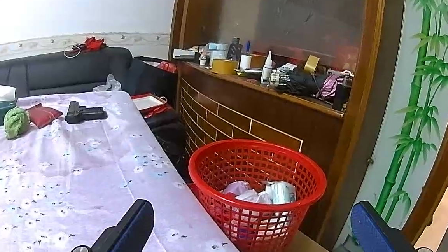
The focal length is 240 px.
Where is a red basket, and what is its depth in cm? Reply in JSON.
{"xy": [262, 231], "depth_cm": 30.4}
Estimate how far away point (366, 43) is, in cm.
48.2
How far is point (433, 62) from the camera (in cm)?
45.9
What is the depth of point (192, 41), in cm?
142.2
